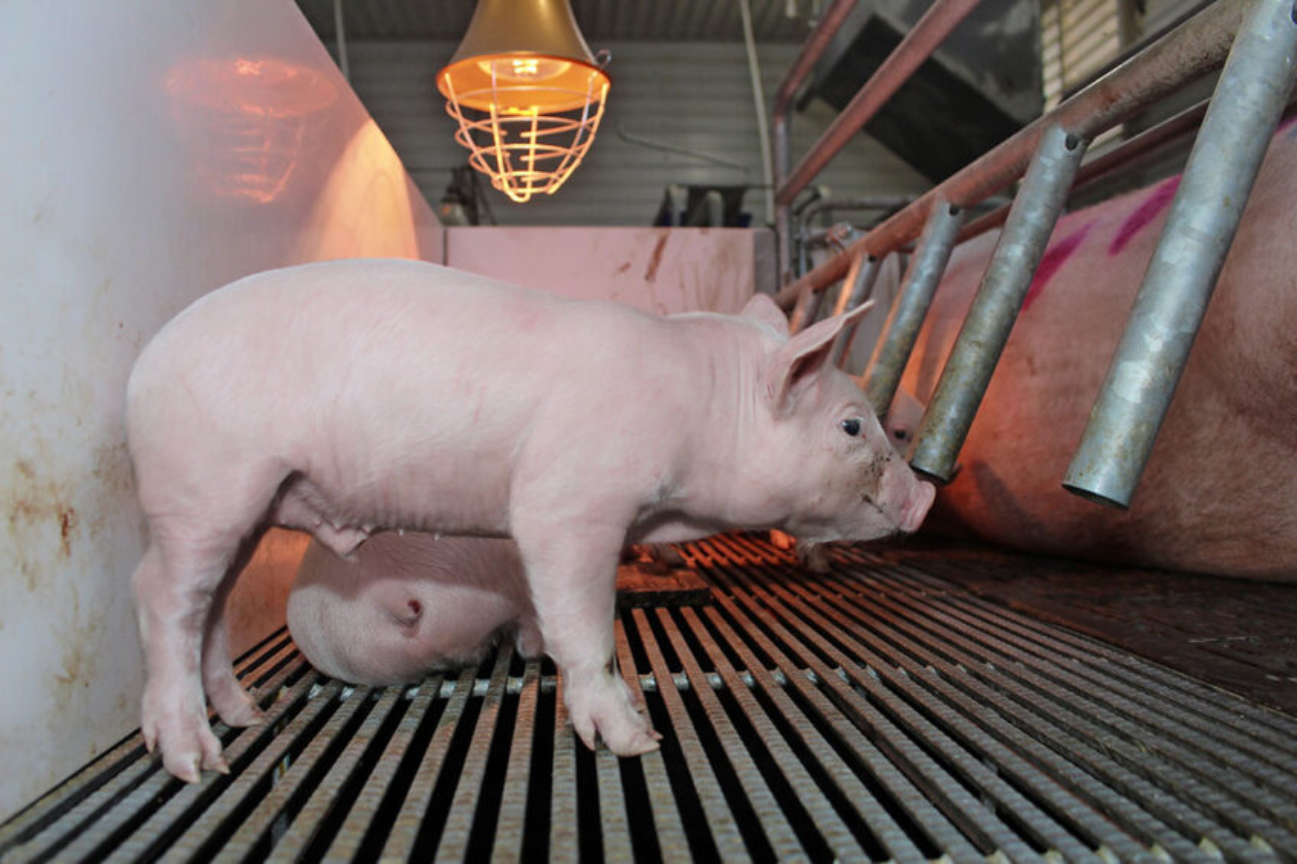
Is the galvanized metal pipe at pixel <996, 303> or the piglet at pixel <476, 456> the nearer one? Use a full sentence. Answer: Looking at the galvanized metal pipe at pixel <996, 303> and the piglet at pixel <476, 456>, the camera sits closer to the piglet.
